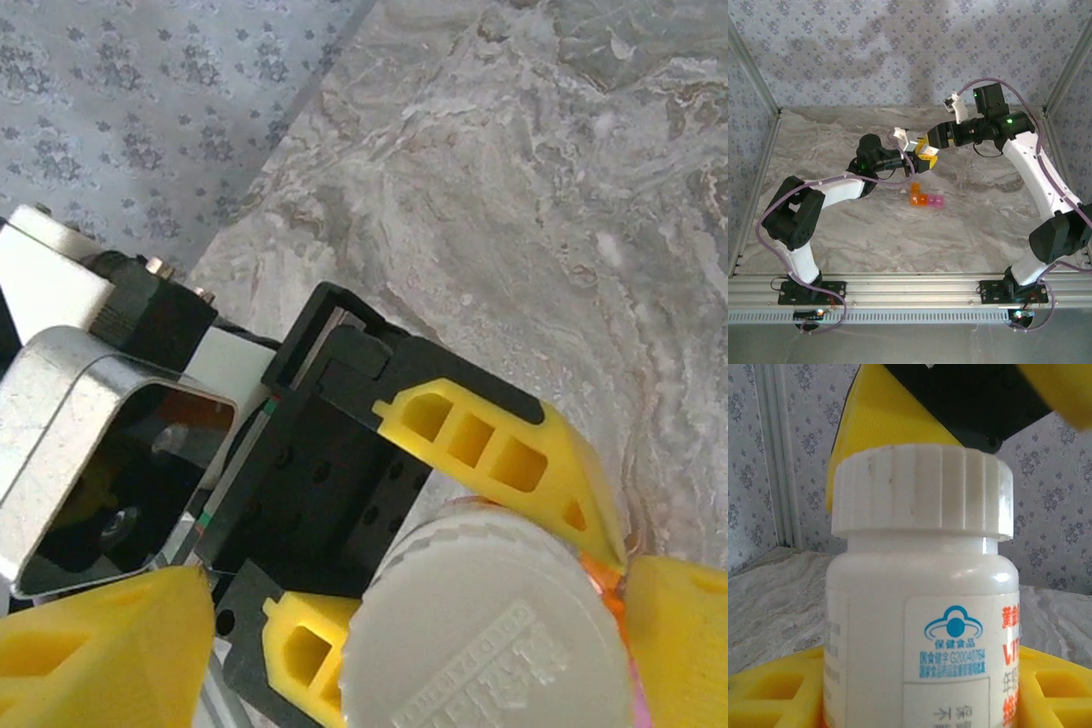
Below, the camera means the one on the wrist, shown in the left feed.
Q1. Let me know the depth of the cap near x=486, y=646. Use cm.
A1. Approx. 8.1 centimeters

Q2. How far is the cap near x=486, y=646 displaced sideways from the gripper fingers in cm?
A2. 0.9 centimeters to the right

